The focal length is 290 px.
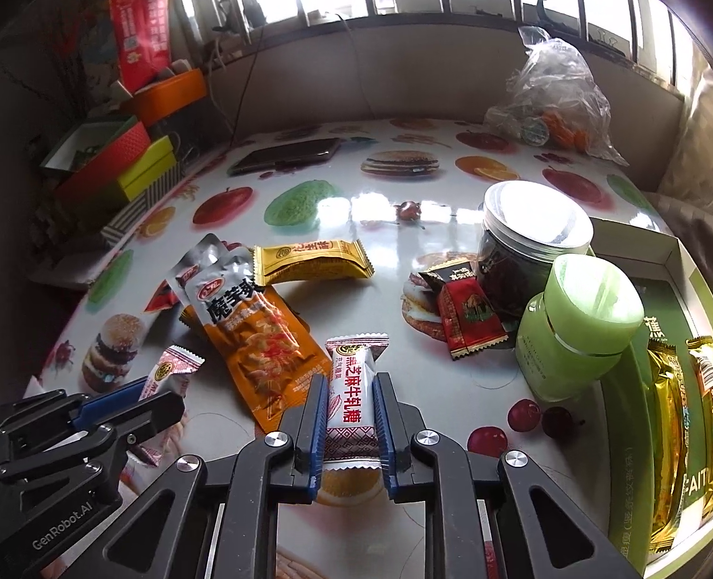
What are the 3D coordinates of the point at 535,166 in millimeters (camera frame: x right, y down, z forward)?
(230, -161, 301)

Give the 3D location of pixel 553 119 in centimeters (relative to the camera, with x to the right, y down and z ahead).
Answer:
(30.3, -26.6, 31.3)

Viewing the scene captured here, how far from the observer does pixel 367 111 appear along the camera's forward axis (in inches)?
20.11

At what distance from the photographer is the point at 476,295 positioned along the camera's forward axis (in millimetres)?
164

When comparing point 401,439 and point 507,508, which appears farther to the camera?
point 401,439

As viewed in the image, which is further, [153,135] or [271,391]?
[153,135]

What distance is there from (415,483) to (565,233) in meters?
0.139

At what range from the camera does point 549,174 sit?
0.286 metres

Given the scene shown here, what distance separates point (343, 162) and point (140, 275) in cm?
28.1

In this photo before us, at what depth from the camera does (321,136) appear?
0.452 m

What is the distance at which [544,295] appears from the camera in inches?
4.67

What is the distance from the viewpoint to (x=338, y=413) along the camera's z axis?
104mm

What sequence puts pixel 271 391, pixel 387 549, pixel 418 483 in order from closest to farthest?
pixel 418 483
pixel 387 549
pixel 271 391

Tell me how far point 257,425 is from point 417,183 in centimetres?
26.5

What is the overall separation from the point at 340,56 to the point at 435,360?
22.56 inches

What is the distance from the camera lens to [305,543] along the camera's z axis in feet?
0.314

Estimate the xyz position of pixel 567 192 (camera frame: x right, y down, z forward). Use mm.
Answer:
(240, -114, 255)

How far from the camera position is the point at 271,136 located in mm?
515

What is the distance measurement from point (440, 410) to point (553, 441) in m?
0.066

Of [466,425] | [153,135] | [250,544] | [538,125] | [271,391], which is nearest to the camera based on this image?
[250,544]

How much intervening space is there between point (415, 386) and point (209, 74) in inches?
28.90

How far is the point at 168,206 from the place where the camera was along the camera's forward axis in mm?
374

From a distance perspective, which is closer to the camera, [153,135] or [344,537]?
[344,537]
